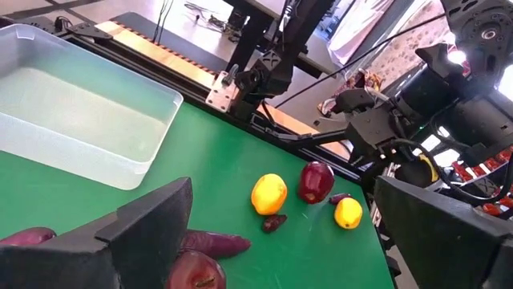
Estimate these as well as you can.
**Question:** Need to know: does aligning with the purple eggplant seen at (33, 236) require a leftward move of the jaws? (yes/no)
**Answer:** yes

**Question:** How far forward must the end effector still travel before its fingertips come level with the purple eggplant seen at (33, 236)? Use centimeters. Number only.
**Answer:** 10.3

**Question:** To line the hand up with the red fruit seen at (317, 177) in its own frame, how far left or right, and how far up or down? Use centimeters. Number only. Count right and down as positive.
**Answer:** [10.0, 16.5]

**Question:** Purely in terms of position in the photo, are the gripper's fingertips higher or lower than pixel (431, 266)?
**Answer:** higher

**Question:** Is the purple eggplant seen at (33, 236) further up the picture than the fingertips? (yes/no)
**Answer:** no

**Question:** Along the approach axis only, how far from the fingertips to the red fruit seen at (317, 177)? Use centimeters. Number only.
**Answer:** 34.5

